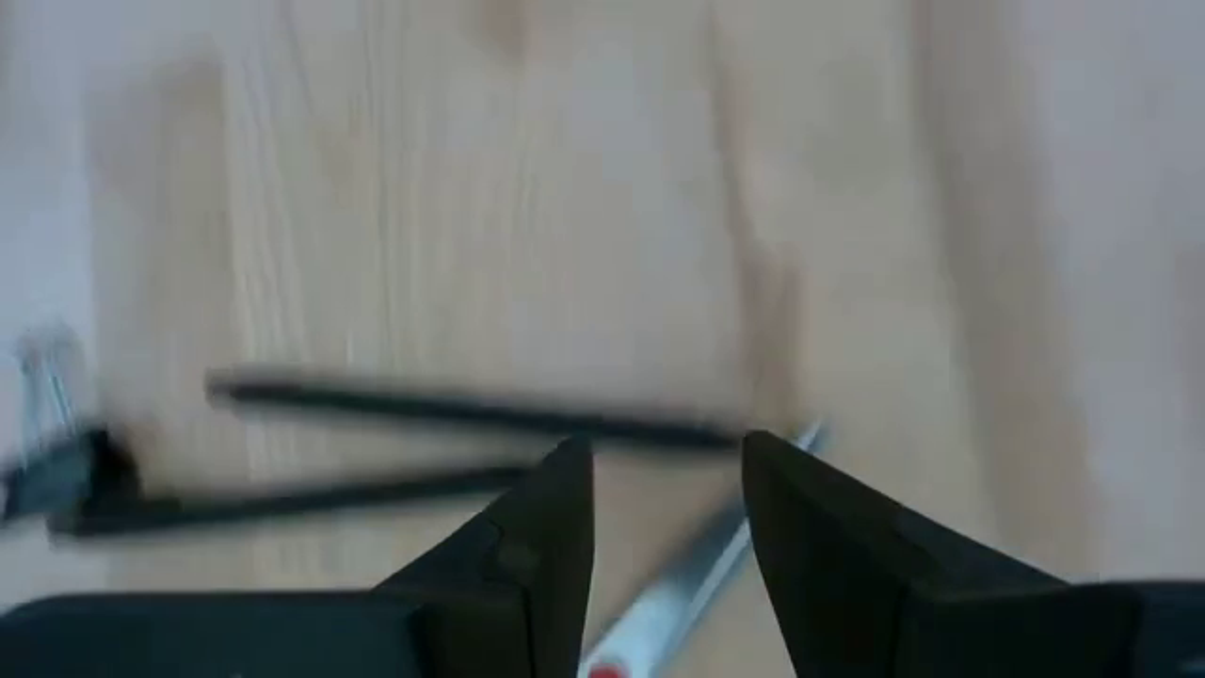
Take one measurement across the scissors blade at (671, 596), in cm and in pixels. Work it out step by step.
Actual size ≈ 1.4 cm
Edges: (653, 582), (699, 620)
Size in the image = sqrt((699 - 653)^2 + (620 - 582)^2) = 60 px
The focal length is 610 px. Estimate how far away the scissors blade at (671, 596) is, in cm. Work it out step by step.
Distance = focal length * actual size / size in the image = 610 * 1.4 / 60 = 14.2 cm
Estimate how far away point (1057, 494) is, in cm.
13.2
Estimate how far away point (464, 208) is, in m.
0.161
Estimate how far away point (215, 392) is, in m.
0.170
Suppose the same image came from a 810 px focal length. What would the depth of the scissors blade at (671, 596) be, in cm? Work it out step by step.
Distance = focal length * actual size / size in the image = 810 * 1.4 / 60 = 18.9 cm
